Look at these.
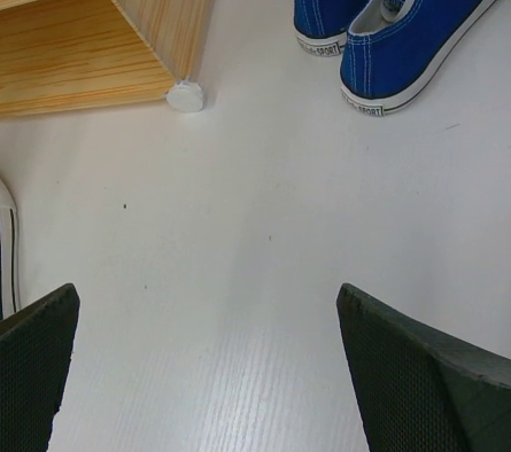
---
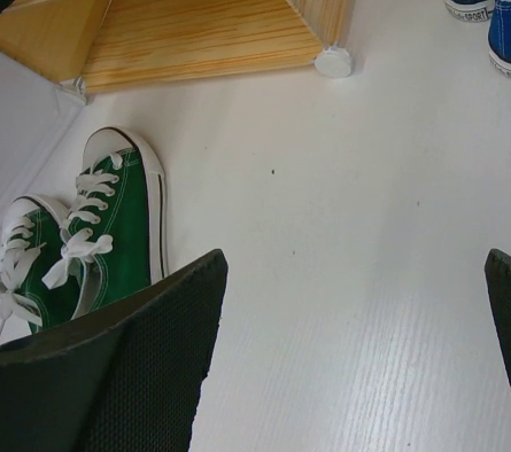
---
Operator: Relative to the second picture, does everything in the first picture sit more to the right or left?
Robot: left
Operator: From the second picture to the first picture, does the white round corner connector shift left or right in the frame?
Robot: left
